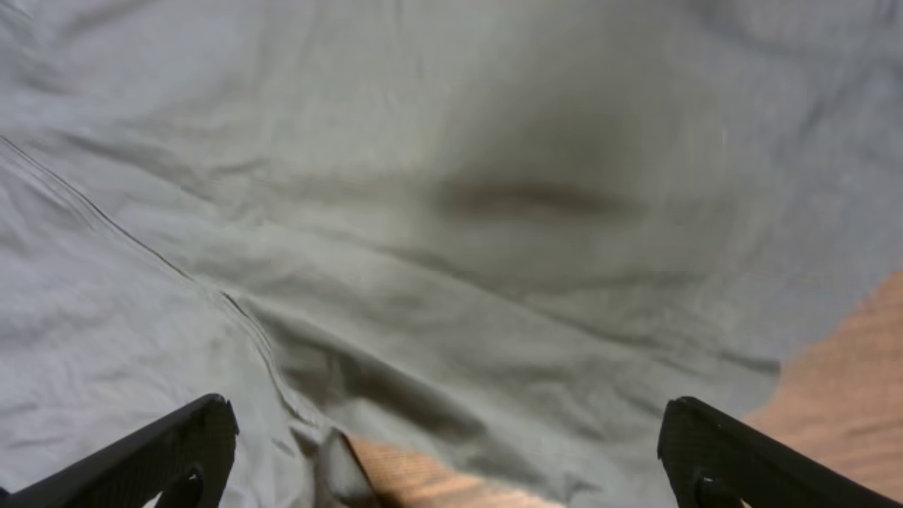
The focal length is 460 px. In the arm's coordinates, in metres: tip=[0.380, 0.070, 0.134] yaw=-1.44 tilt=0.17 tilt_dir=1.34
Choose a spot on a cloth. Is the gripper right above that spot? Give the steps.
Cloth: at (449, 225)
Going straight down, the gripper lands at: (495, 221)
Offset right in the picture ≈ -0.024 m
Offset up in the picture ≈ -0.003 m
Picture right, in the arm's axes = (cos(yaw), sin(yaw)) = (cos(-1.44), sin(-1.44)) = (0.130, -0.991)
Picture up, in the arm's axes = (-sin(yaw), cos(yaw)) = (0.991, 0.130)
Move = offset right × picture right + offset up × picture up = -0.024 × (0.130, -0.991) + (-0.003) × (0.991, 0.130) = (-0.006, 0.023) m
Goal = tip + move = (0.380, 0.070) + (-0.006, 0.023) = (0.374, 0.093) m
Length of the move = √((-0.006)² + 0.023²) = 0.024 m
Lined up (within 0.02 m)? 0.024 ≥ 0.02, so no
